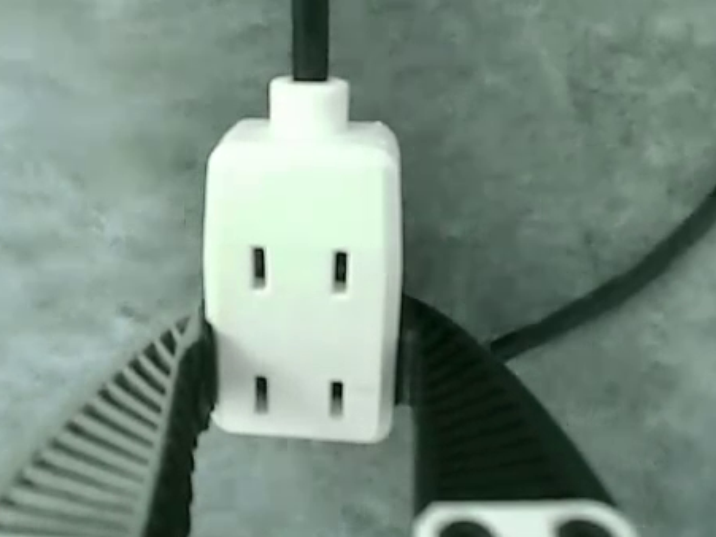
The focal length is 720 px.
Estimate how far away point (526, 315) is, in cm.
13.5
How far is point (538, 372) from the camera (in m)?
0.137
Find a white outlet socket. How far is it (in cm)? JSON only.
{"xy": [302, 262], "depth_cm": 10.8}
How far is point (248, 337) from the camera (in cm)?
11.2
